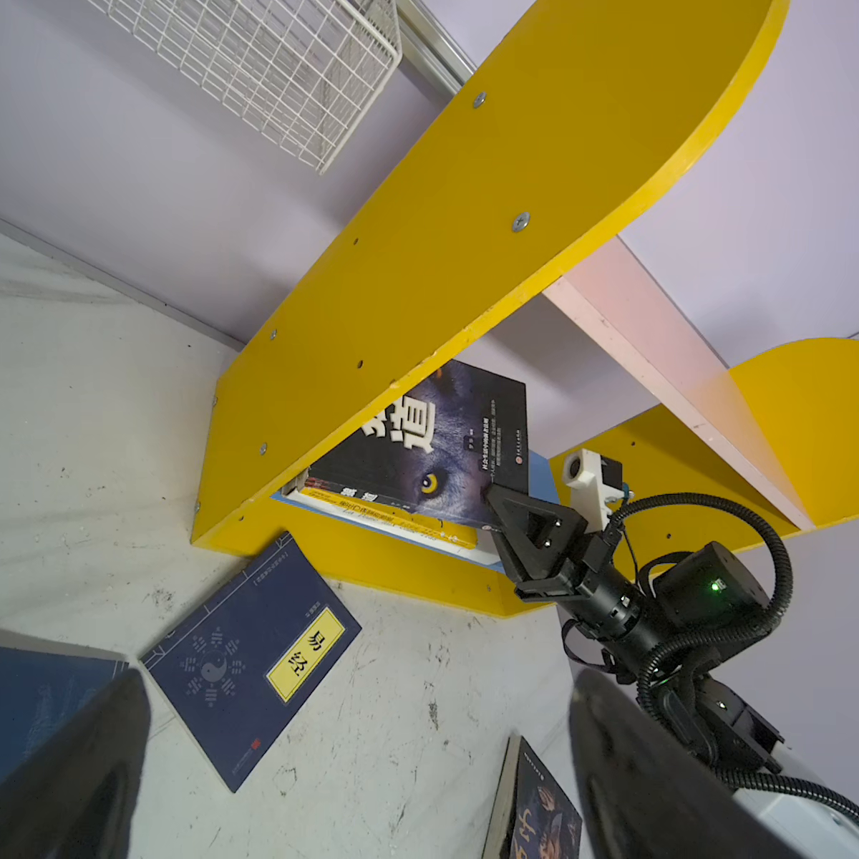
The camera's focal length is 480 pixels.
Measuring distance in pixels from the image's bottom edge, which of the dark illustrated book at (442, 445) or the navy book at (242, 663) is closer?
=> the navy book
Which direction, left or right as seen by the camera, moves the dark illustrated book at (442, 445) horizontally farther from the navy book at (242, 663)?
=> right
To pass between the dark illustrated book at (442, 445) and the navy book at (242, 663) without going around either, which side of the dark illustrated book at (442, 445) should the fingers skim past, right or left?
=> left
